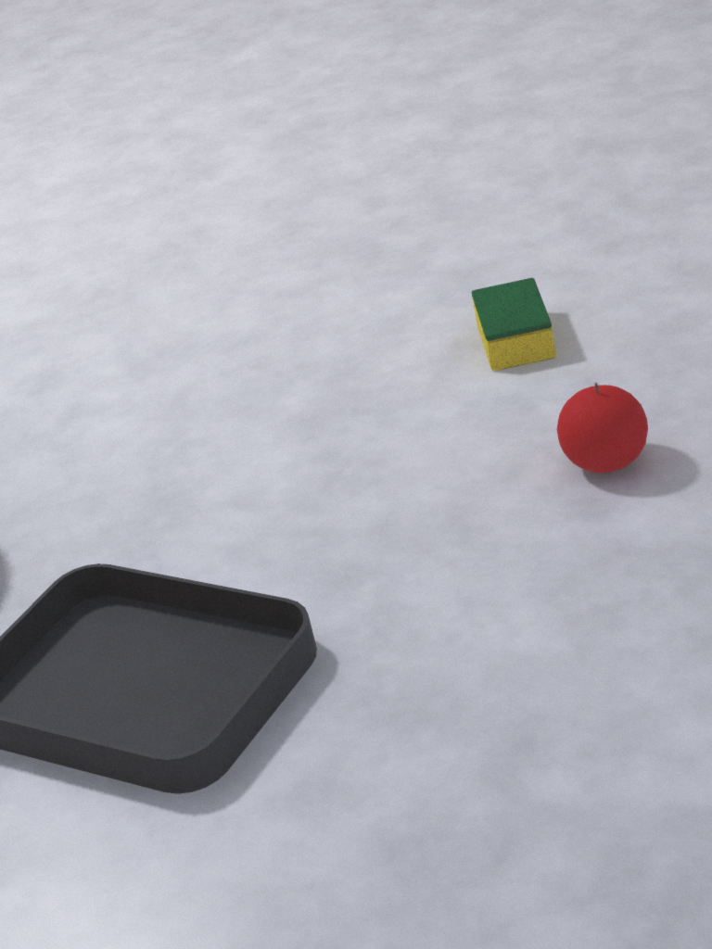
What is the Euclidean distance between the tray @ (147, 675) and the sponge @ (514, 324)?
About 51 cm
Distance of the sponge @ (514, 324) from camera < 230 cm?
Yes
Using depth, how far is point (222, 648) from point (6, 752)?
About 19 cm
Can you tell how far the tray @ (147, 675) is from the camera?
About 150 cm
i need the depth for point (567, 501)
About 159 cm
